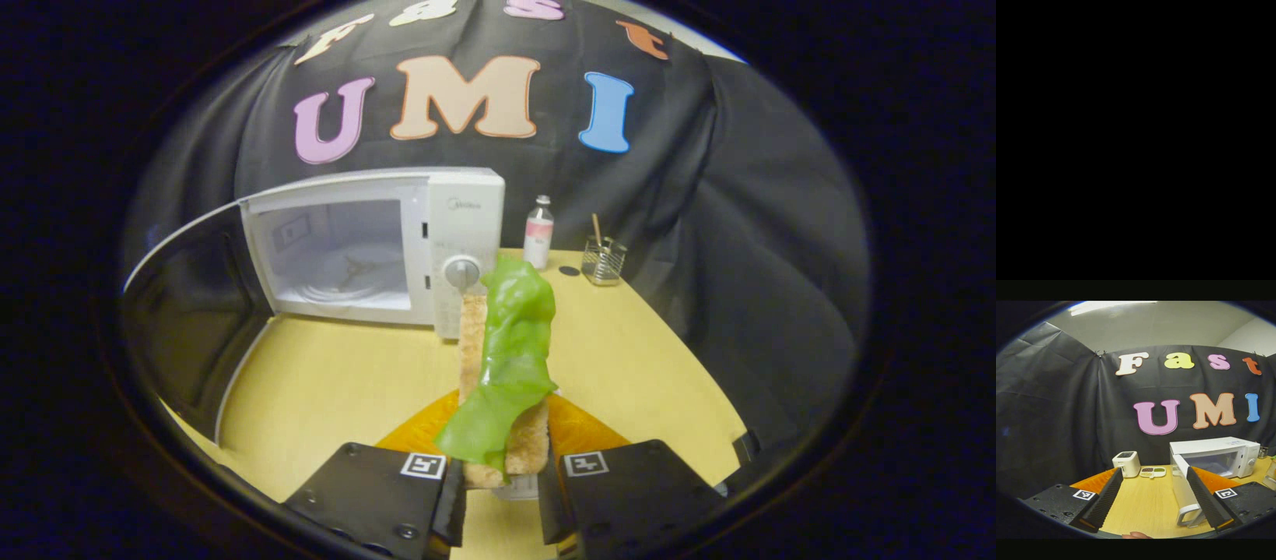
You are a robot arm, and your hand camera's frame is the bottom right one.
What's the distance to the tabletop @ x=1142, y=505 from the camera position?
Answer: That's 0.385 metres.
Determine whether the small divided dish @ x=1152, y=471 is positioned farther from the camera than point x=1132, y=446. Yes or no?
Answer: No
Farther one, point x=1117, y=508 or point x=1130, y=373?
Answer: Point x=1130, y=373 is more distant.
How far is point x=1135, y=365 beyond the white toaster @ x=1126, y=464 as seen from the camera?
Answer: Just about 0.208 metres.
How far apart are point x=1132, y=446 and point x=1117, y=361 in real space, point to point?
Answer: Around 0.727 metres, point to point.
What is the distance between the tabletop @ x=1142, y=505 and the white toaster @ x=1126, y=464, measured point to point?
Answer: I'd say 0.275 metres.
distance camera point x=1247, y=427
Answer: Approximately 0.672 metres.
